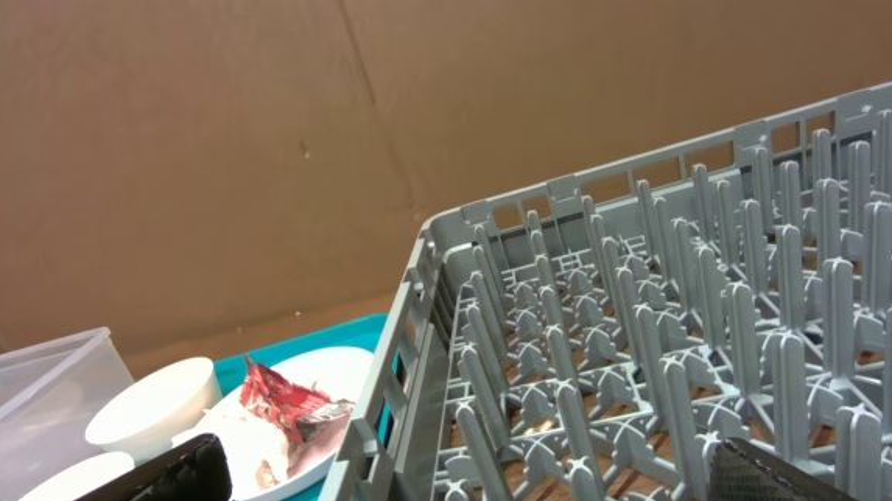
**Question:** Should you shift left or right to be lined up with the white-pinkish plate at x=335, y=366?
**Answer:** left

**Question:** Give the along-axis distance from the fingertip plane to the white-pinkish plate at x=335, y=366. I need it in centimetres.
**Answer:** ~33.8 centimetres

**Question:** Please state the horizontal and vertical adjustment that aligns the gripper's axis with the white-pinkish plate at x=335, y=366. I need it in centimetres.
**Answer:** left: 13.0 centimetres, down: 21.1 centimetres

